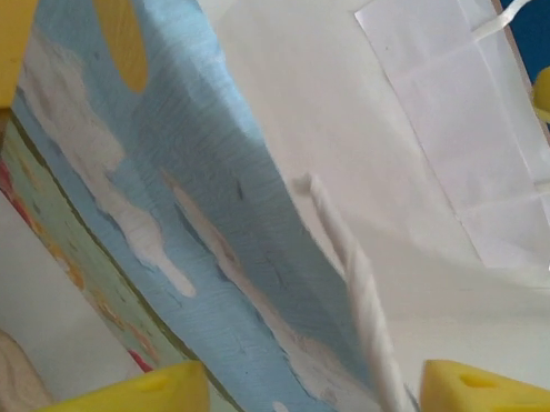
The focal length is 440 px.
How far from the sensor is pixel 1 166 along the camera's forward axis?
257 millimetres

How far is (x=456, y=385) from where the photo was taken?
0.241ft

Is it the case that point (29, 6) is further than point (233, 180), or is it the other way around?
point (29, 6)

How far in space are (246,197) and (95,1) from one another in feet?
0.187

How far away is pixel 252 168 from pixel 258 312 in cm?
6.6

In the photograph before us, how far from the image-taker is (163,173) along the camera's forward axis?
125 mm

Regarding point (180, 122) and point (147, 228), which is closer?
point (180, 122)

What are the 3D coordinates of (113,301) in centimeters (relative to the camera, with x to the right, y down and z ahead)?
(-9.1, 5.4, 25.1)

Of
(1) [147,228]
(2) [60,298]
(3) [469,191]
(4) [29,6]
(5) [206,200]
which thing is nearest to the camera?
(5) [206,200]

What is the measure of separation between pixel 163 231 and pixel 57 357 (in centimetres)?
19.1

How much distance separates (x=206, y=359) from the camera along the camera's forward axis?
19.1 centimetres

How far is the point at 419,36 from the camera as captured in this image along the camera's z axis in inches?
6.72

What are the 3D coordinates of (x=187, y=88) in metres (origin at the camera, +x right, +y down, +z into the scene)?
(-0.018, -0.024, 0.090)

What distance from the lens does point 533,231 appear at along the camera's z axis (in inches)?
6.87

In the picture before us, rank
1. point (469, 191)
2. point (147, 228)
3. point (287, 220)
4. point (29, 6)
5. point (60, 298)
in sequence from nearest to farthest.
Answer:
point (287, 220)
point (147, 228)
point (469, 191)
point (29, 6)
point (60, 298)

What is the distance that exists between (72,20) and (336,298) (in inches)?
3.84

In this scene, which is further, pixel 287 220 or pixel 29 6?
pixel 29 6

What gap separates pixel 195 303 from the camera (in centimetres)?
16.9

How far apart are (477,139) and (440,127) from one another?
1.7 centimetres

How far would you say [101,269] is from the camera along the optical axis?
229 millimetres

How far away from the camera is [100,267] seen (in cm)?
22.8

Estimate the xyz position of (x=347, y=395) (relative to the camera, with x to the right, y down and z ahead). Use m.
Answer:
(0.022, 0.059, 0.132)

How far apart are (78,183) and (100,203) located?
0.014m
